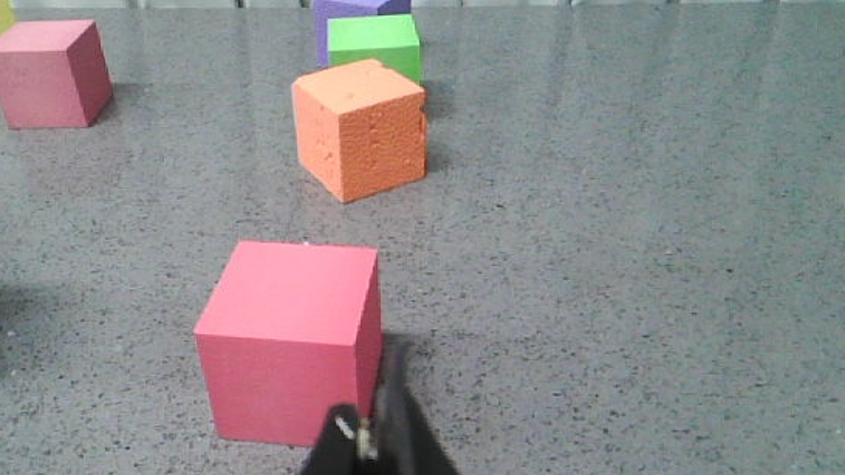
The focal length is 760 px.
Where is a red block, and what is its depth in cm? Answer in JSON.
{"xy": [288, 331], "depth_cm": 28.3}
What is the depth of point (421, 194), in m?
0.469
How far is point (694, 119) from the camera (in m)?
0.529
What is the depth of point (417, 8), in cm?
74.7
